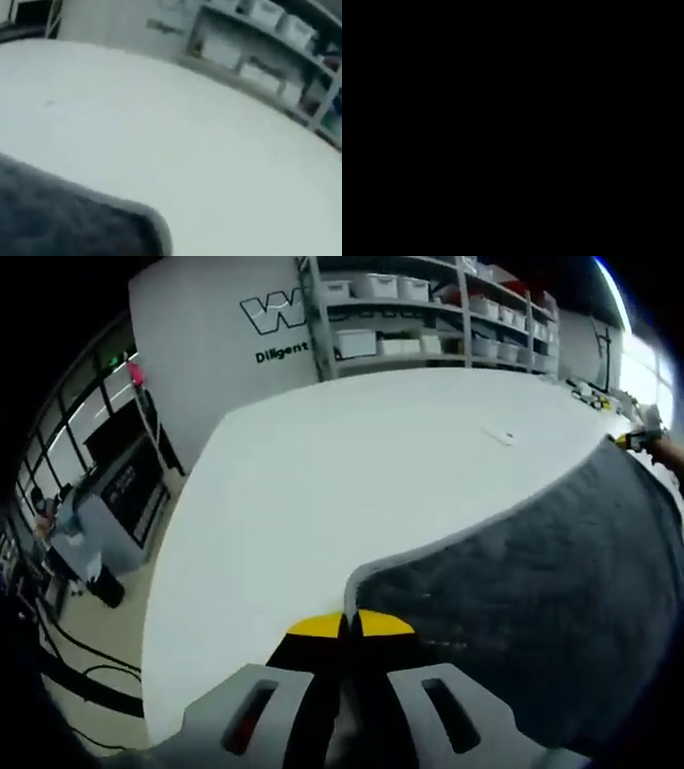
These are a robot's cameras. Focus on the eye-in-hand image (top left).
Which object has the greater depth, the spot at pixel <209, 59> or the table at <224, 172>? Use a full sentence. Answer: Measured from the camera, the farther of the spot at pixel <209, 59> and the table at <224, 172> is the spot at pixel <209, 59>.
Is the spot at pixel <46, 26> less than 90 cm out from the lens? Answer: No.
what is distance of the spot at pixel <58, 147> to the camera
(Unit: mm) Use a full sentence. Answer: The z-distance from the camera to the spot at pixel <58, 147> is 176 mm.
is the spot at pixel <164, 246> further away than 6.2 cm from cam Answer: Yes.
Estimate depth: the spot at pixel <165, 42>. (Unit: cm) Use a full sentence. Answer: The range from the camera to the spot at pixel <165, 42> is 269.9 cm.
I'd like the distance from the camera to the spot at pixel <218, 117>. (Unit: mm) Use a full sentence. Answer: The spot at pixel <218, 117> sits 390 mm from the camera.
